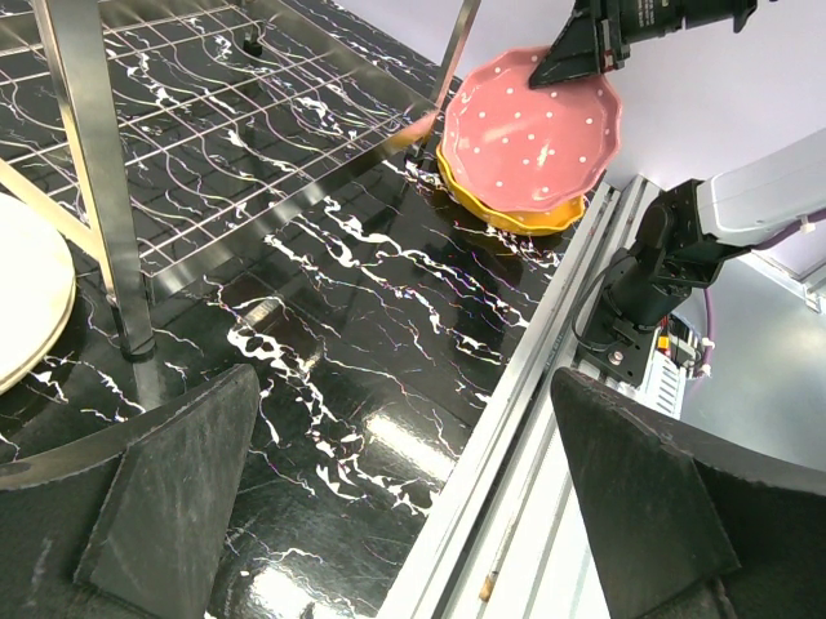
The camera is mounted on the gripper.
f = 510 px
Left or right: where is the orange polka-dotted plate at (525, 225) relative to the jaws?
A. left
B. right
B.

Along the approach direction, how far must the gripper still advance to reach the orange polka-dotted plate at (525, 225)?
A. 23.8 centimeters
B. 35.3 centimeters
B.

